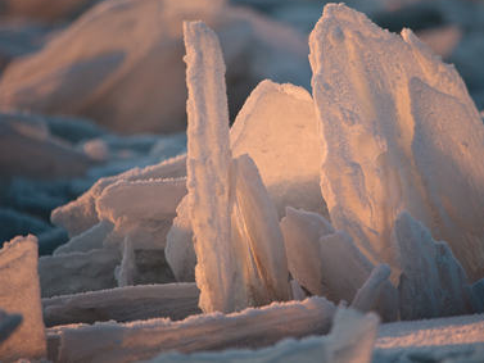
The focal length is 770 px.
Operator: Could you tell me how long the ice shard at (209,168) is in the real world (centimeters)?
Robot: Best guess, 40 centimeters.
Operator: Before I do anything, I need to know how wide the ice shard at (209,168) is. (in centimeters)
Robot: 6 centimeters wide.
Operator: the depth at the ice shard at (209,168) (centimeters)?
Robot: That's 106 centimeters.
